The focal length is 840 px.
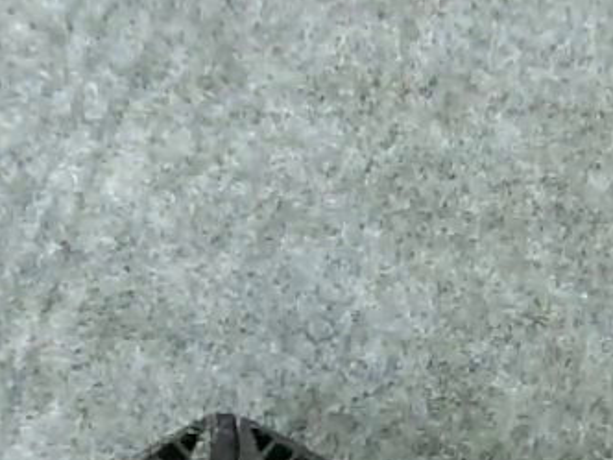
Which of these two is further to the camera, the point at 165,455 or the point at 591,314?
the point at 591,314

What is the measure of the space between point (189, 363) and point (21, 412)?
1.15 inches

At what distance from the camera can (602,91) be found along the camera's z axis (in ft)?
0.48

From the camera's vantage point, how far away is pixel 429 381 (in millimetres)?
137

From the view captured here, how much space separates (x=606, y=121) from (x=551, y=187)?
0.57 inches

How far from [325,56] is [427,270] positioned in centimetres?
4.1

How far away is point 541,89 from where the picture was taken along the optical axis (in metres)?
0.15

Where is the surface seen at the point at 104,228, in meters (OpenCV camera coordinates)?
(-0.034, 0.000, 0.142)

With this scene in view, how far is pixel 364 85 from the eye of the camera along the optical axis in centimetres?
14.6

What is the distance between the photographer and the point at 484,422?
0.446 feet

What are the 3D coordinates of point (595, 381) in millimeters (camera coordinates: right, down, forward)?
(47, 25, 137)

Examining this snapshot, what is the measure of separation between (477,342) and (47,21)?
0.302ft

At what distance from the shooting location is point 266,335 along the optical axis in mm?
138

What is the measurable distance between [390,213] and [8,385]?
2.76 inches

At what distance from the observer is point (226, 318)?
139 millimetres

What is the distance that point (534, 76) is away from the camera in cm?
14.6

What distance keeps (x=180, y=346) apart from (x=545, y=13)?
0.273ft

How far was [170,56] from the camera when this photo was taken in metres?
0.15

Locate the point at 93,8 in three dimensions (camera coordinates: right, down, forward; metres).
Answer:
(-0.037, -0.038, 0.149)

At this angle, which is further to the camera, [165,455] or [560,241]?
[560,241]
